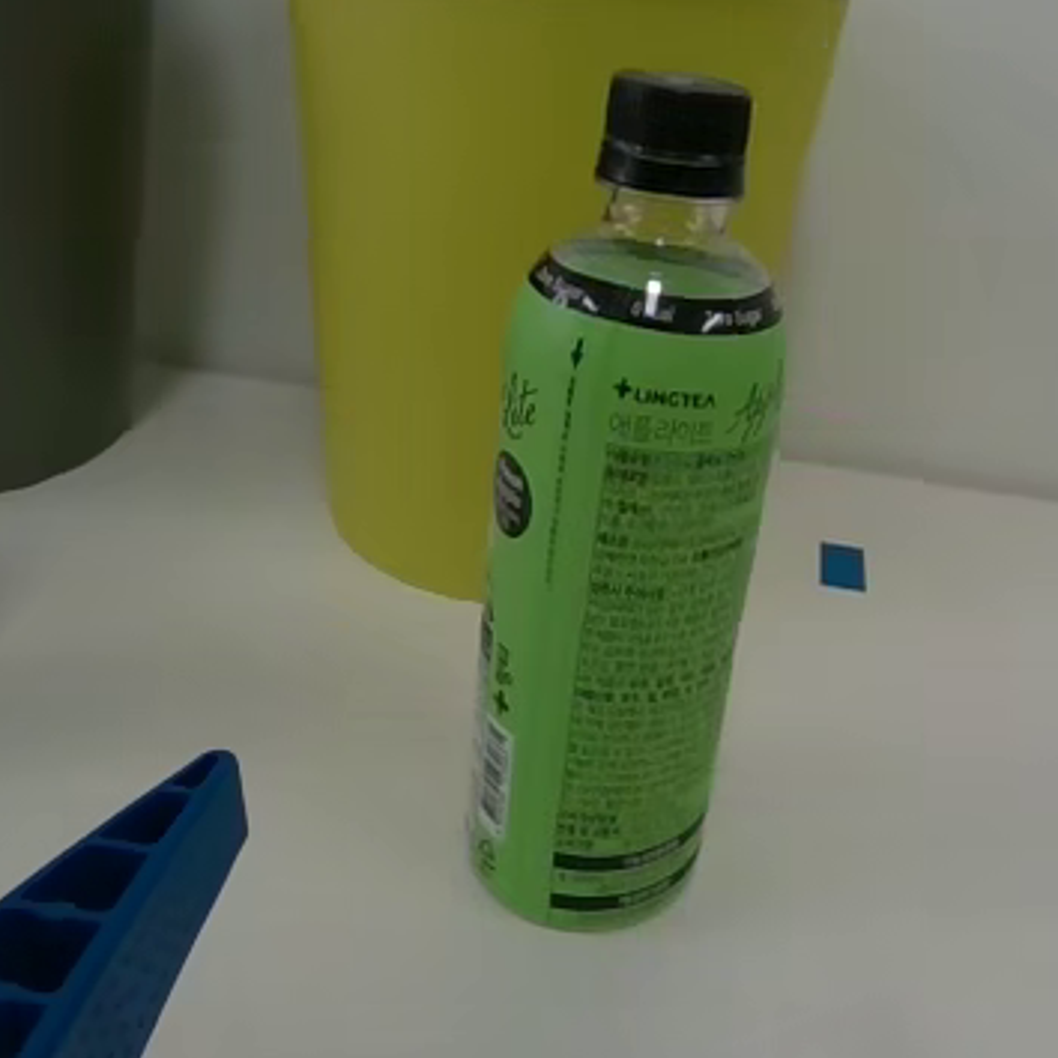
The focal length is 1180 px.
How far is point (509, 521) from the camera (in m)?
0.26
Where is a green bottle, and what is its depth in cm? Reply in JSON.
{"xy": [641, 393], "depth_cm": 23.8}
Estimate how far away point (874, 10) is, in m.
0.51
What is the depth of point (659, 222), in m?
0.24
